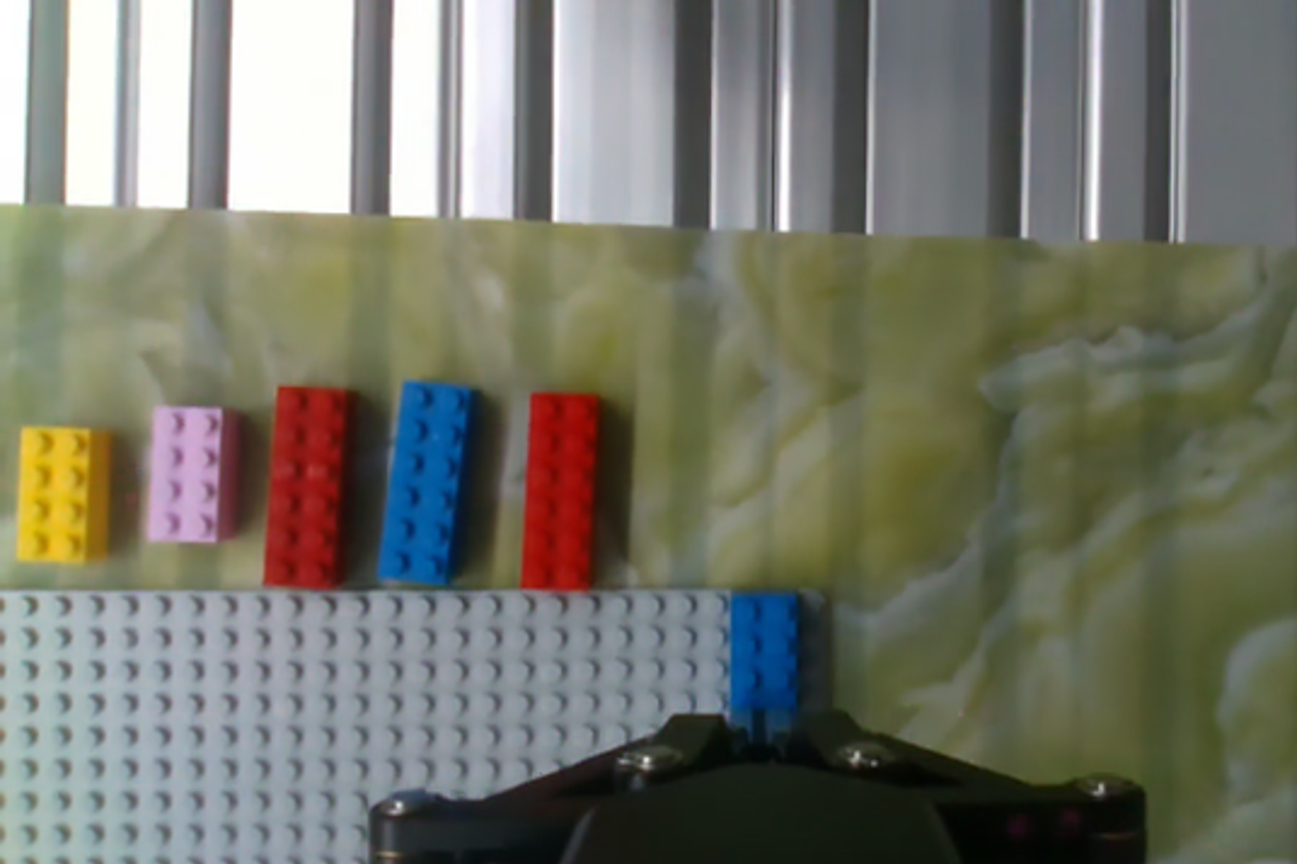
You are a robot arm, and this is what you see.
| the yellow brick at (59, 494) actual length (inches) | 1.2 |
